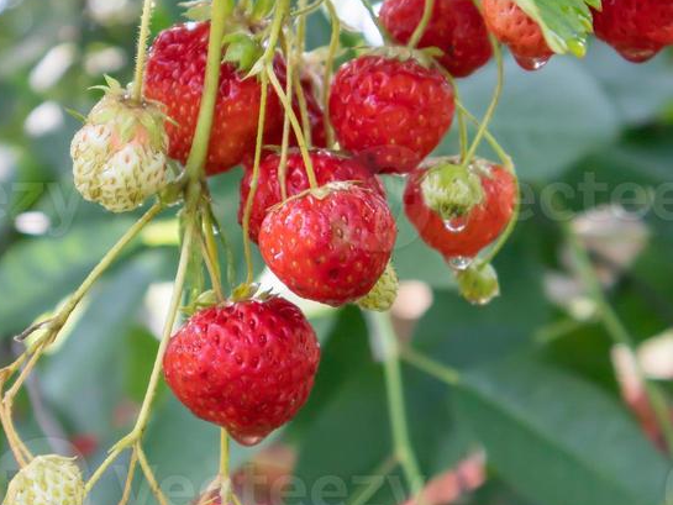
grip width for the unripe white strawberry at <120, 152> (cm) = 1.8
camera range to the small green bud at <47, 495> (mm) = 333
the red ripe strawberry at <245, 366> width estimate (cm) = 2.9
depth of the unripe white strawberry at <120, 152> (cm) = 33.6
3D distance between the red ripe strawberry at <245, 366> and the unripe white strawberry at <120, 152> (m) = 0.046
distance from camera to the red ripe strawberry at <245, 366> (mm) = 340
